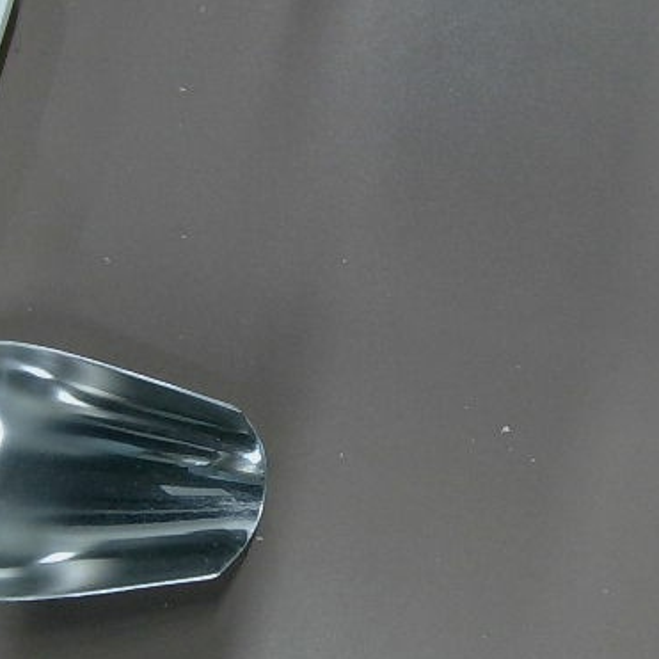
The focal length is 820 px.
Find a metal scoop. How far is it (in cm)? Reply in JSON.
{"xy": [63, 476], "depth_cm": 33.2}
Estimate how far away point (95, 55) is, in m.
0.355
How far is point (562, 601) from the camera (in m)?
0.348
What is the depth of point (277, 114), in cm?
35.5
